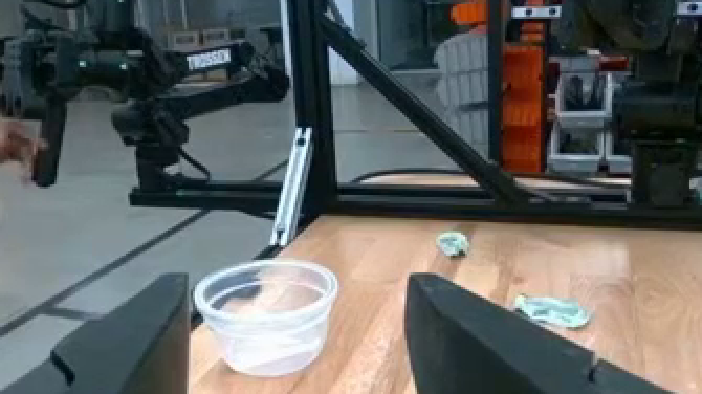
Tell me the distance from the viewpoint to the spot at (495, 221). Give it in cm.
77.9
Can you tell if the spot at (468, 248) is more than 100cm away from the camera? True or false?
false
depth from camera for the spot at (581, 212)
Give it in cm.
75.0
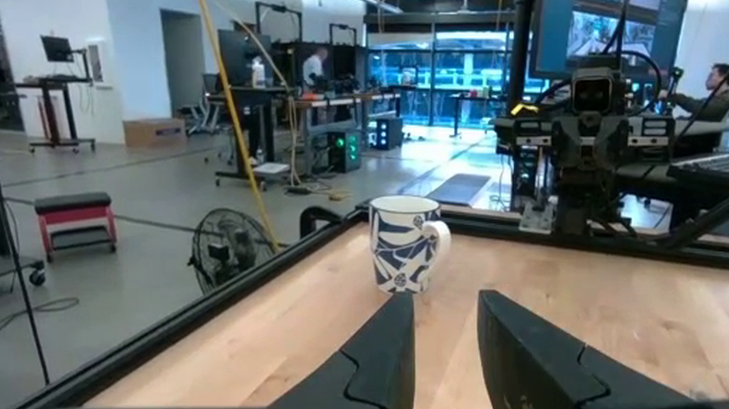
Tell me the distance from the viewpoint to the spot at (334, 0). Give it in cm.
567.1
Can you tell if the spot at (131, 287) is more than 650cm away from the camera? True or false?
false
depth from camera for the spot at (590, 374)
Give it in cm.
6.2
